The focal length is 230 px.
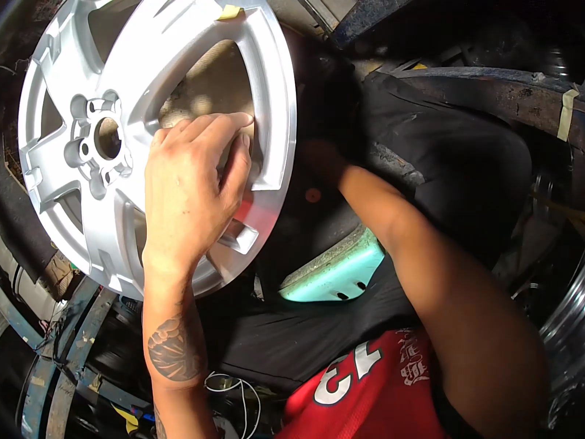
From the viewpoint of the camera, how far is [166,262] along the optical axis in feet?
0.53

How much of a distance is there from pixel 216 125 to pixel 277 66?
2.68 inches

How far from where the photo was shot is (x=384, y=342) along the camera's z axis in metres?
0.25

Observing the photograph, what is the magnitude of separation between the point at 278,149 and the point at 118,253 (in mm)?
262

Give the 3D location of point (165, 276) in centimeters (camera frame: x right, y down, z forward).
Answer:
(-10.7, 4.9, 16.5)

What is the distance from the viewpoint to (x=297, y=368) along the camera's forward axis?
0.34 metres

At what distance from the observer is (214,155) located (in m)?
0.16

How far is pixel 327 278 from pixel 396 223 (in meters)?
0.19

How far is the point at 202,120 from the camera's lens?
0.546 ft

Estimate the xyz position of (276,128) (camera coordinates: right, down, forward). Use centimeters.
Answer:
(-1.3, -7.6, 17.8)

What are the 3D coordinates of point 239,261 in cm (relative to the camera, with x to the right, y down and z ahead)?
(-5.7, 4.6, 23.7)

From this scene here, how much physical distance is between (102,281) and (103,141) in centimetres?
22.9

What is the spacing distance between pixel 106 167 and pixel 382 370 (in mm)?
434

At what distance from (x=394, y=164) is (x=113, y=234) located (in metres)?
0.79

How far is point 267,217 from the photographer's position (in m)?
0.21

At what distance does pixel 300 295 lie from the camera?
0.43 m

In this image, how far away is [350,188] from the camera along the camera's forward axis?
1.240ft

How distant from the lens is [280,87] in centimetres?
15.6
